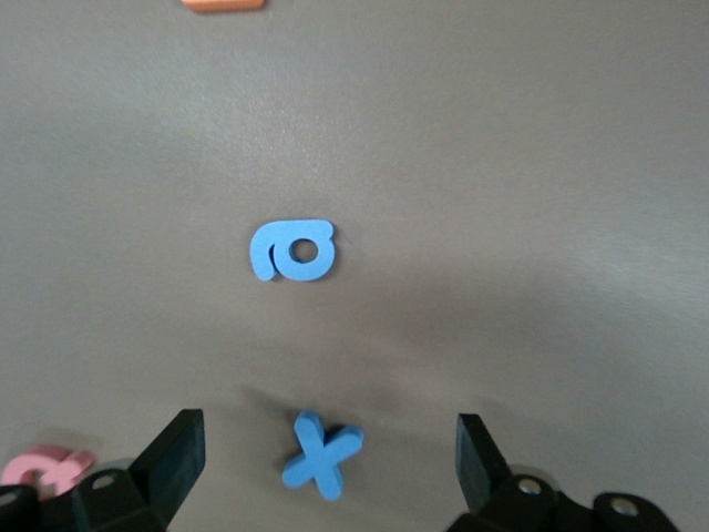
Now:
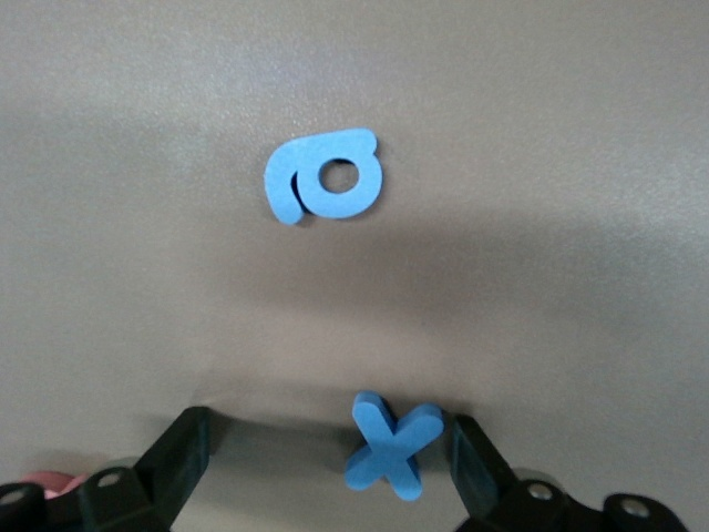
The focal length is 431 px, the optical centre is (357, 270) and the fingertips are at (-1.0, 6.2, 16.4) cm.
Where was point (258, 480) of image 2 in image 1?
[216, 470]
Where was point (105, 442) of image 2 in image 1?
[101, 426]
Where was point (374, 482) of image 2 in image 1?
[305, 482]
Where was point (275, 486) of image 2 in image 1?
[229, 476]
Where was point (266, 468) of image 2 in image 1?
[223, 460]
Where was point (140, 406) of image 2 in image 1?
[131, 400]
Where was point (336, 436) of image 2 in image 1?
[280, 441]
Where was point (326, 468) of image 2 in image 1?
[269, 466]
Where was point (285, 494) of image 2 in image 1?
[235, 484]
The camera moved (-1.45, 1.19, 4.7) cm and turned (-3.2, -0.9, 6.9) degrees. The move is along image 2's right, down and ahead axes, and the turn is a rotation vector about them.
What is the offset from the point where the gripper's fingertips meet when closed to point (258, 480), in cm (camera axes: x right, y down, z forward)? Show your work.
Match in image 1: (216, 470)
Lens distortion: small
Without the rotation = (216, 470) rotated by (3.2, 0.9, -6.9) degrees = (250, 455)
Disparity in y = 455 - 480 = -25 px
Pixels from centre = 455 - 270 = 185 px
Depth = (focal length * move down - pixels from centre * move ahead) / disparity = (431 * 1.19 - 185 * 4.7) / (-25) = (512.89 - 869.5) / (-25) = -356.61 / (-25) = 14.3 cm
Right of the camera = (x - centre x) * depth / focal length = (258 - 357) * 14.3 / 431 = -3.3 cm
Down from the camera = (y - centre y) * depth / focal length = (480 - 270) * 14.3 / 431 = 7.0 cm
Offset = (right, down, depth) - fingertips = (-3.3, 7.0, 14.3) - (-1.0, 6.2, 16.4) = (-2.3, 0.8, -2.1) cm
If I closed now, would that point be between the fingertips? maybe
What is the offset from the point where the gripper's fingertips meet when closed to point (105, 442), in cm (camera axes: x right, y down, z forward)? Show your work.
Match in image 1: (101, 426)
Lens distortion: small
Without the rotation = (101, 426) rotated by (3.2, 0.9, -6.9) degrees = (134, 426)
Disparity in x = 134 - 105 = 29 px
Pixels from centre = 134 - 357 = -223 px
Depth = (focal length * move right - pixels from centre * move ahead) / disparity = (431 * (-1.45) - (-223) * 4.7) / 29 = (-624.95 - (-1048.1)) / 29 = 423.15 / 29 = 14.6 cm
Right of the camera = (x - centre x) * depth / focal length = (105 - 357) * 14.6 / 431 = -8.5 cm
Down from the camera = (y - centre y) * depth / focal length = (442 - 270) * 14.6 / 431 = 5.8 cm
Offset = (right, down, depth) - fingertips = (-8.5, 5.8, 14.6) - (-1.0, 6.2, 16.4) = (-7.5, -0.4, -1.8) cm
If I closed now, would that point be between the fingertips? no
